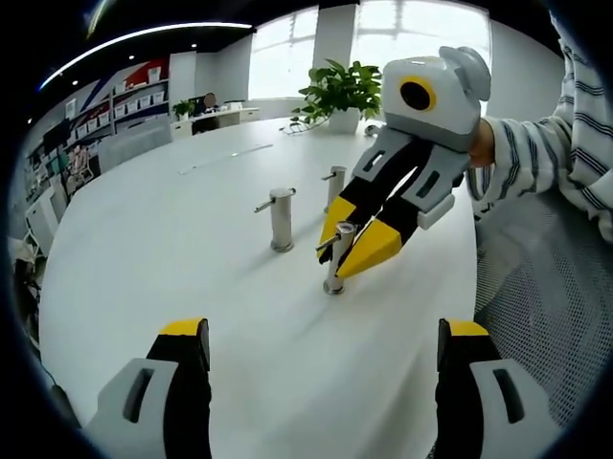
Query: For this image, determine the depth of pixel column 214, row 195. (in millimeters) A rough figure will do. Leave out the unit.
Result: 302
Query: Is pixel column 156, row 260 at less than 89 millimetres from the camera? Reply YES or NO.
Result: NO
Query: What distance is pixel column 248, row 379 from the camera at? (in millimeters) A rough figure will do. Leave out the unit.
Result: 107
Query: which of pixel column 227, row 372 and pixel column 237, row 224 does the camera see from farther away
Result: pixel column 237, row 224
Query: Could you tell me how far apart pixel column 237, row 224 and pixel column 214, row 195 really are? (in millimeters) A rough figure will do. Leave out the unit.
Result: 105
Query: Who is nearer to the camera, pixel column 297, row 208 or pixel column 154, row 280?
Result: pixel column 154, row 280
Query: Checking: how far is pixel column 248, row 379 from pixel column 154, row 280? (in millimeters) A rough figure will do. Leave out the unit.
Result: 144
